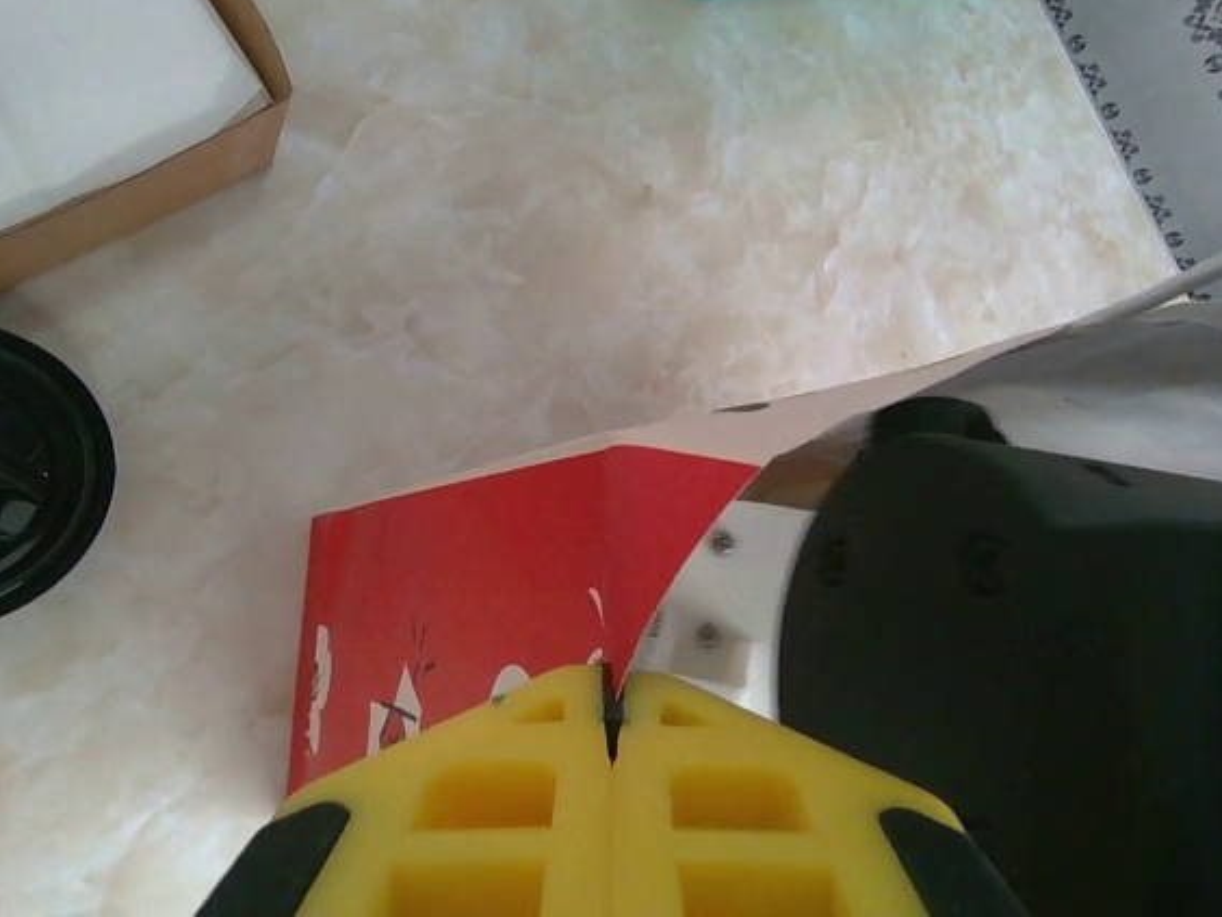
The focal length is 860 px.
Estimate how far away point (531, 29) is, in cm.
39.4
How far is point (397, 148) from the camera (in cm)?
35.5
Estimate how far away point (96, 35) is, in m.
0.265
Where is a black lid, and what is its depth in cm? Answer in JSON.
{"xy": [22, 456], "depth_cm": 26.3}
